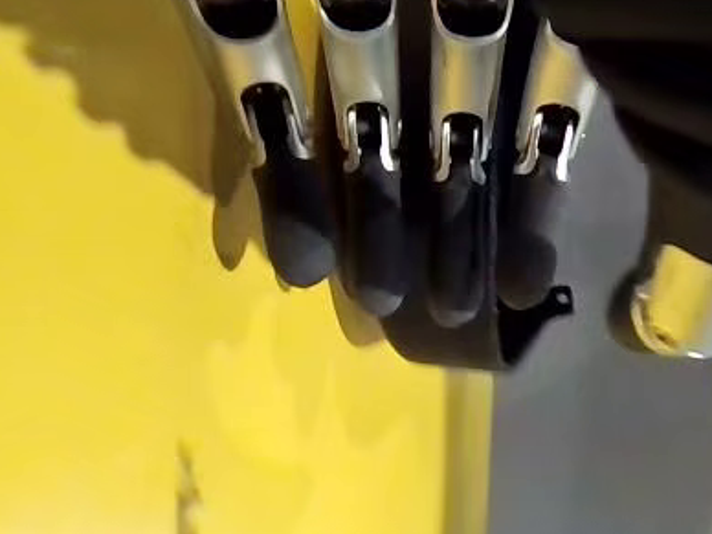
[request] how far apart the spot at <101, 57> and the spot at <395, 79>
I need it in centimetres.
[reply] 5.0 centimetres
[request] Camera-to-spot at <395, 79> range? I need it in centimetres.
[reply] 10.9 centimetres
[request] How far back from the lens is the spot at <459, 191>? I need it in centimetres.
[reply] 11.2 centimetres
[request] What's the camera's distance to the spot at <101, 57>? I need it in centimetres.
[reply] 10.4 centimetres
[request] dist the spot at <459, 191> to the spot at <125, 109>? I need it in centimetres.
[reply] 6.2 centimetres
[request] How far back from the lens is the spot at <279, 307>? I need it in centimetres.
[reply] 15.3 centimetres
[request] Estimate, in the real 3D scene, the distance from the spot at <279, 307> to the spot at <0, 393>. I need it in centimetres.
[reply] 7.1 centimetres
